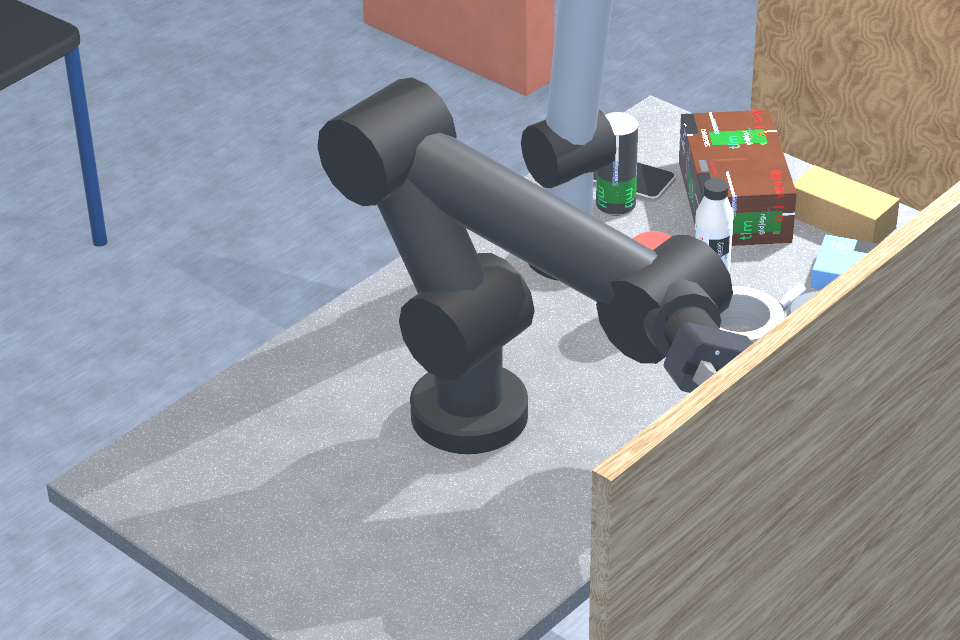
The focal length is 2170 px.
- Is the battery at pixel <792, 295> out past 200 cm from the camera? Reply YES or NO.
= YES
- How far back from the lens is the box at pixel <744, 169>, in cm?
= 282
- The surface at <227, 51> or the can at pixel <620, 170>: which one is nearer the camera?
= can at pixel <620, 170>
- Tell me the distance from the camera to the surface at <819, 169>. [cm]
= 288
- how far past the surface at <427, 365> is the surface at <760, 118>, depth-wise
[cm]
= 46
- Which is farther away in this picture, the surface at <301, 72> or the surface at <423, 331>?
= surface at <301, 72>
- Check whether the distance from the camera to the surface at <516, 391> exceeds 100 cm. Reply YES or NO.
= YES
